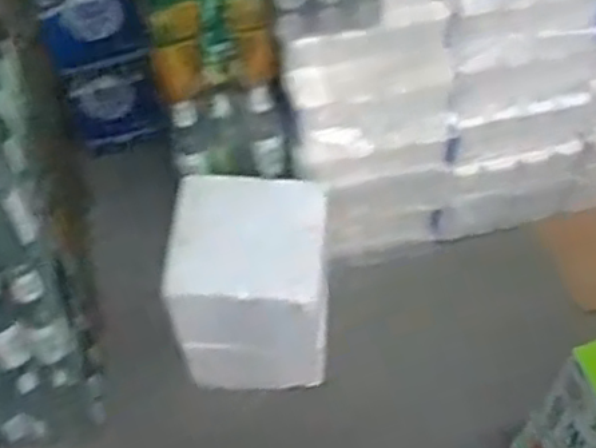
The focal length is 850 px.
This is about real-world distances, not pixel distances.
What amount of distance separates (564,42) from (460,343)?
2.470 ft

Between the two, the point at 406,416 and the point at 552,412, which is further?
the point at 406,416

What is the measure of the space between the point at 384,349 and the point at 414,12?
79.4cm

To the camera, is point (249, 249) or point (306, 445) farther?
point (306, 445)

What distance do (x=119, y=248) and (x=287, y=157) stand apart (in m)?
0.749

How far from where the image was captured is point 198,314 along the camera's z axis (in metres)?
1.560

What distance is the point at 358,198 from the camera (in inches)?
71.92

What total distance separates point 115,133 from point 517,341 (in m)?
1.127

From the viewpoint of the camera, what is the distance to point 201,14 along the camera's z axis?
1.480 metres

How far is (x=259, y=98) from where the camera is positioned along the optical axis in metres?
1.662

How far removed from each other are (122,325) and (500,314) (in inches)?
39.71

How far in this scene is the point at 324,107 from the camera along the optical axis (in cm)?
164.3

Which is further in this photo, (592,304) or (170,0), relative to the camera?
(592,304)

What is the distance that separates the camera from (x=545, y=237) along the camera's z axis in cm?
203.6

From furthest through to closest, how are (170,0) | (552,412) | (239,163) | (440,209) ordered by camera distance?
1. (440,209)
2. (239,163)
3. (170,0)
4. (552,412)

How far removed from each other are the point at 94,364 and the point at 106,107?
2.309 feet

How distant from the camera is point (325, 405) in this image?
2.024m

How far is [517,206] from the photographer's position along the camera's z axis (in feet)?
6.484

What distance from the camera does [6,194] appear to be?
125.4cm

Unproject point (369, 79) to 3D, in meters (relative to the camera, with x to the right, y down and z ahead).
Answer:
(0.137, -0.270, 1.639)

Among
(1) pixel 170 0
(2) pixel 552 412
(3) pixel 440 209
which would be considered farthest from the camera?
(3) pixel 440 209

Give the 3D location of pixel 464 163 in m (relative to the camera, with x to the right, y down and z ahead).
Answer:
(0.359, -0.129, 1.831)

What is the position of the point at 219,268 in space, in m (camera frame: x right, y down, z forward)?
(-0.142, 0.083, 1.595)
